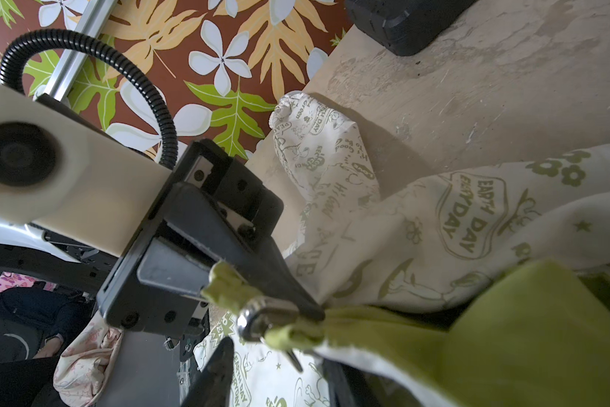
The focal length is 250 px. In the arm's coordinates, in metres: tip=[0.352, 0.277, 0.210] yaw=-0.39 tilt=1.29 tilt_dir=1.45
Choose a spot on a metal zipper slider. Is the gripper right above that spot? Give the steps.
Metal zipper slider: pixel (260, 318)
Going straight down, the gripper lands at: (439, 399)
Error right in the picture ~ 0.015 m, after correcting for the viewing angle (in raw pixels, the point is left of the landing spot)
Error up in the picture ~ 0.001 m
Picture right, in the arm's axes = (cos(yaw), sin(yaw)) = (cos(-0.39), sin(-0.39)) = (0.925, -0.380)
Picture up, in the arm's axes = (-sin(yaw), cos(yaw)) = (0.380, 0.925)
Move = error right * picture right + error up * picture up = 0.015 * (0.925, -0.380) + 0.001 * (0.380, 0.925) = (0.014, -0.005) m
New position = tip + move = (0.352, 0.277) + (0.014, -0.005) = (0.366, 0.272) m
Length of the move = sqrt(0.014**2 + (-0.005)**2) = 0.015 m
Lined up (within 0.02 m)? 0.015 < 0.02, so yes
